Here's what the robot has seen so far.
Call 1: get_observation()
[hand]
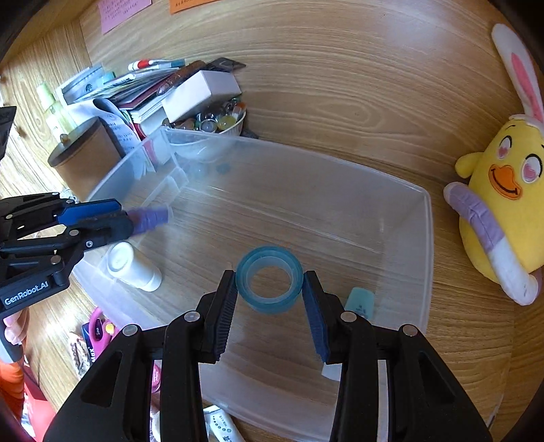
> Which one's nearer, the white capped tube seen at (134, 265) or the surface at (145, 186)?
the white capped tube seen at (134, 265)
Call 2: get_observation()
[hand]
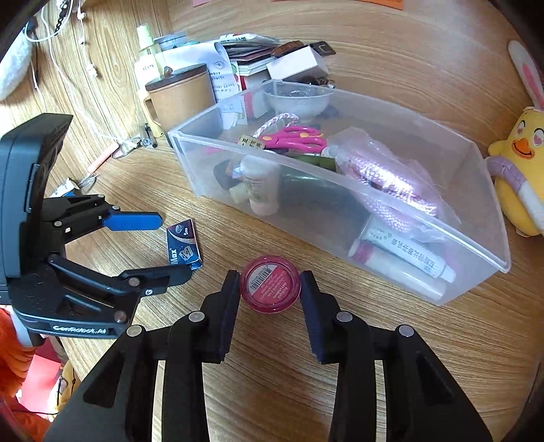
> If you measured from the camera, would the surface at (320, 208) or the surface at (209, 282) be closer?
the surface at (320, 208)
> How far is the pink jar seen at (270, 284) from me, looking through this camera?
119 millimeters
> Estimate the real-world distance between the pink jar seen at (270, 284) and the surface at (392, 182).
88 millimeters
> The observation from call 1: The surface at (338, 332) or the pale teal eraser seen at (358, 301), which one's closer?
the surface at (338, 332)
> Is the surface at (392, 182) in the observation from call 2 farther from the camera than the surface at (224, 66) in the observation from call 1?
no
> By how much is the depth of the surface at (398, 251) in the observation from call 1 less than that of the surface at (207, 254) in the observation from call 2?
29 millimeters
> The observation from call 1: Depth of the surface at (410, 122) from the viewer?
185 millimeters
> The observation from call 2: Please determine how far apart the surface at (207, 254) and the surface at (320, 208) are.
99 millimeters
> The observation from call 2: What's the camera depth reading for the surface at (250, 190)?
151 millimeters
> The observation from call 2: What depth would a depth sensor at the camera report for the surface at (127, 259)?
170 millimeters
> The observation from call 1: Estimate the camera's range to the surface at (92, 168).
179 millimeters
